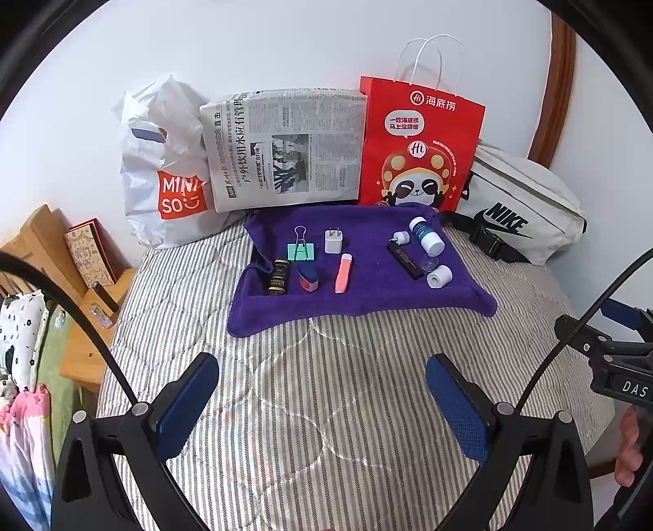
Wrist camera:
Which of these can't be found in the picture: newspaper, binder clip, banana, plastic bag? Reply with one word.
Banana
depth from camera for the green binder clip seen at column 301, row 250
Report lengths in inches. Round it. Just the number.
15
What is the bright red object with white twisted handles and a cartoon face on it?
It is a paper shopping bag.
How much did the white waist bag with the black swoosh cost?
The photo doesn't show a price, so I can't tell how much it cost.
